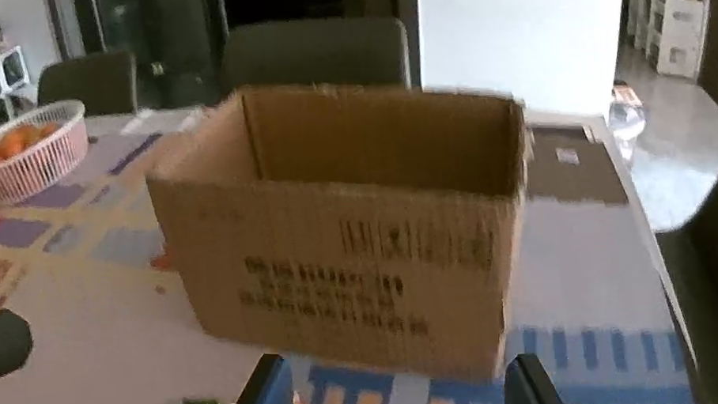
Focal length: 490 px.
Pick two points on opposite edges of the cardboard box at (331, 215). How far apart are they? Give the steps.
Actual span ≈ 20.7 cm
Opposite edges: (312, 355), (349, 88)
Apparent span = √((349 − 312)² + (355 − 88)²) = 270 px
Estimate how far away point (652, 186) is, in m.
1.890
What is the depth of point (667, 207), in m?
1.763
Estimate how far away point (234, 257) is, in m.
0.303
